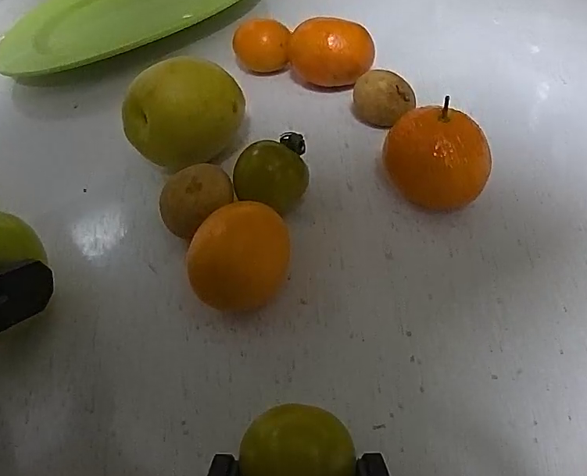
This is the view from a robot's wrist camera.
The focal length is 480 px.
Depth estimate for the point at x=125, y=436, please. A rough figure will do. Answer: I'd say 5 inches.
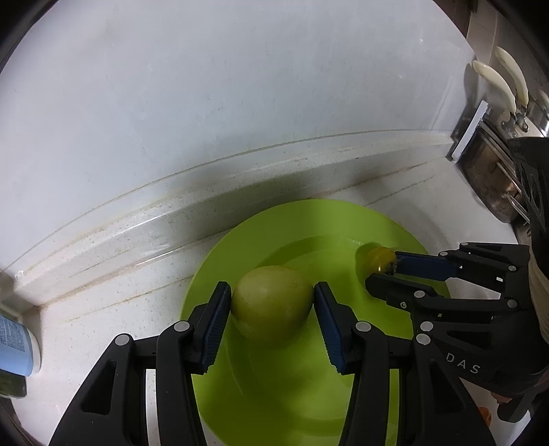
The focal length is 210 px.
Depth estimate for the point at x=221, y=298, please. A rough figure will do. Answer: I'd say 4 inches.
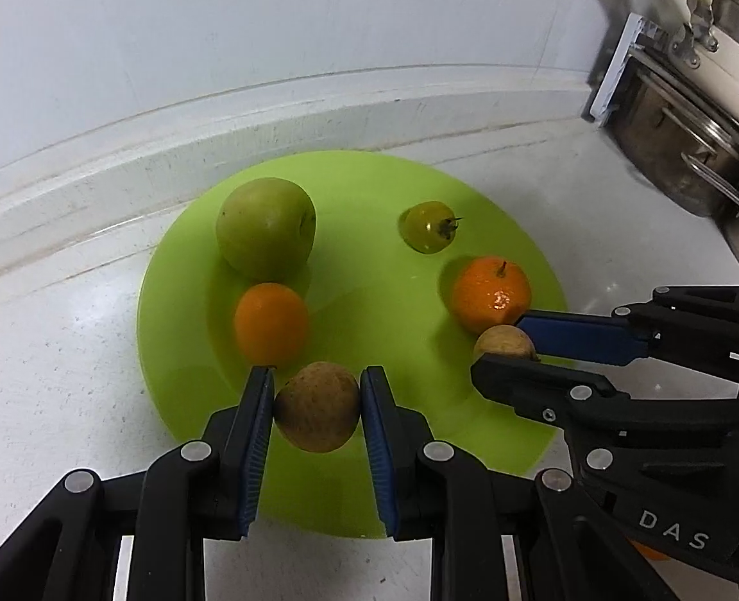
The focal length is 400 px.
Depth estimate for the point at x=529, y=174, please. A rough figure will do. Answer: I'd say 12 inches.
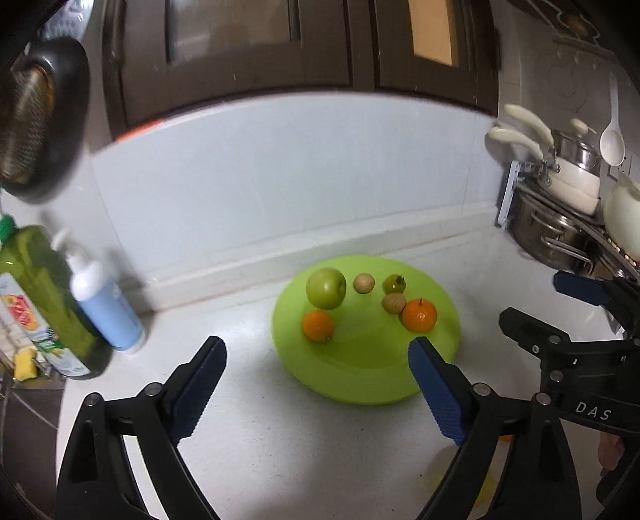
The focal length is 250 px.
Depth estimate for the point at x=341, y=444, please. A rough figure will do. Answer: I'd say 7 inches.
